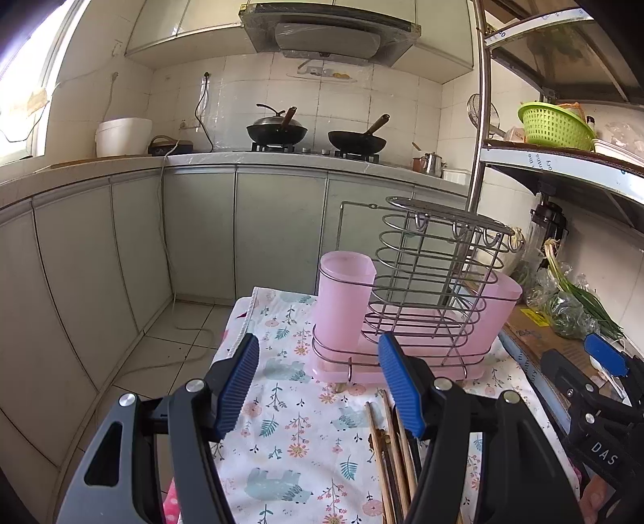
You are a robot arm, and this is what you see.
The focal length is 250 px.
Width of the pink cup at pixel <341, 308> please. In centimeters, please. Just the number. -> 5.5
How long is the pink cup at pixel <341, 308>, measured along its longest visible side, in centimeters? Just the number. -> 12.1
Distance between the floral cloth at pixel <296, 459> and the pink cup at pixel <341, 308> please
In centimeters, please. Just the number. -> 17.6
